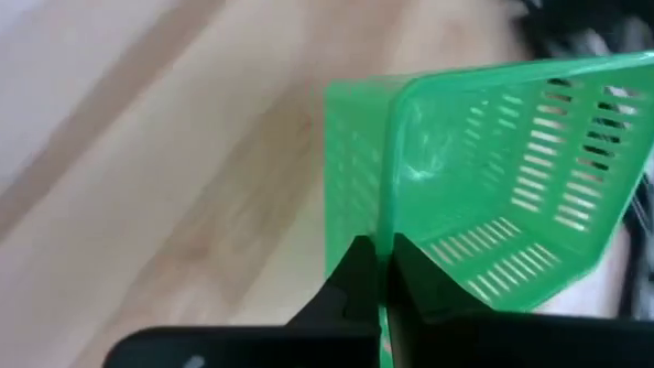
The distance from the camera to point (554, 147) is 7.7 inches.
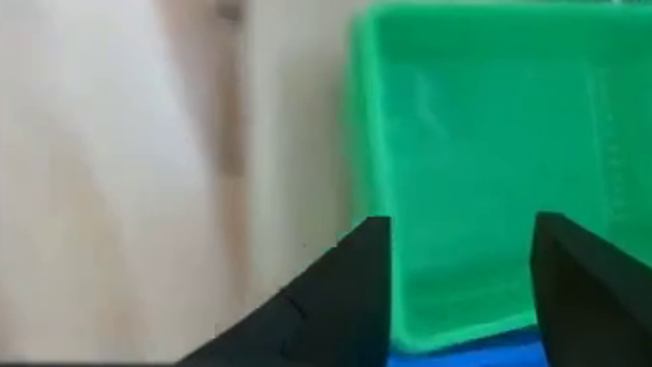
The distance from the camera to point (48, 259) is 10.7 inches.
